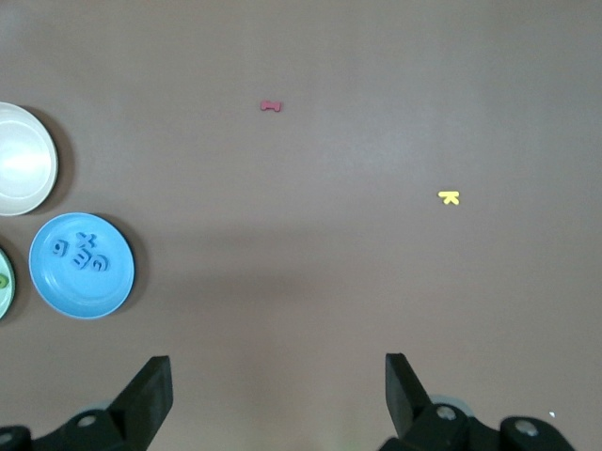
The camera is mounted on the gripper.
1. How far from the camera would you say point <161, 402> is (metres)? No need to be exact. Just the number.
0.14
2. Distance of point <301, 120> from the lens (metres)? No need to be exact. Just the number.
0.62
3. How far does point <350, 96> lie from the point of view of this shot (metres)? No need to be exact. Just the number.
0.60
